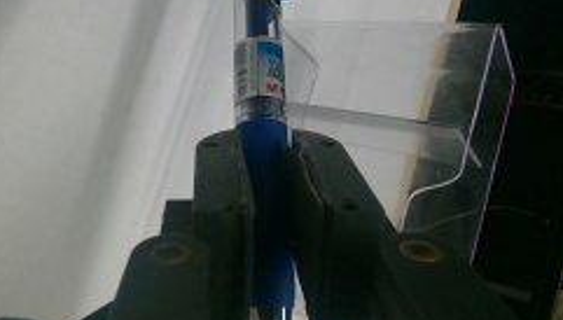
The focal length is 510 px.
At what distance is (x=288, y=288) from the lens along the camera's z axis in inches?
3.47

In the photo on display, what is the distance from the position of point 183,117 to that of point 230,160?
0.406ft

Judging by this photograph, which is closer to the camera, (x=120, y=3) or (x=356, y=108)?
(x=120, y=3)

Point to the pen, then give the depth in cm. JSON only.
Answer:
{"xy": [262, 75], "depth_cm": 9.6}

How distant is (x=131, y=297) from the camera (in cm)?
5.6

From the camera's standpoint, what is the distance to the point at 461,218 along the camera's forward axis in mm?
236

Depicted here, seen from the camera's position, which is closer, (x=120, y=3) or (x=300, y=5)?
(x=120, y=3)

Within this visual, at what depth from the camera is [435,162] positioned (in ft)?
0.620

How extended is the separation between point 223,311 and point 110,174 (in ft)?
0.390

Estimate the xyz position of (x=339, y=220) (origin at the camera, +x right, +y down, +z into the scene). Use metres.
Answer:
(0.008, 0.008, 0.070)

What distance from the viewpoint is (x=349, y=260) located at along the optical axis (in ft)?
0.230

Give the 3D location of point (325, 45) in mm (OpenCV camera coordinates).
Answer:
(19, -50, 225)

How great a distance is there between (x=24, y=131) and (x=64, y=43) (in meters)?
0.031

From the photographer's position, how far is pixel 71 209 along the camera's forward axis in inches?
6.55

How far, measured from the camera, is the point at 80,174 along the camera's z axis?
0.547 feet

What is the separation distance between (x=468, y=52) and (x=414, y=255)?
146mm

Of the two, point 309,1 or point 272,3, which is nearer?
point 272,3

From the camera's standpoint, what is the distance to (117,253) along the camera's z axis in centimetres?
18.8
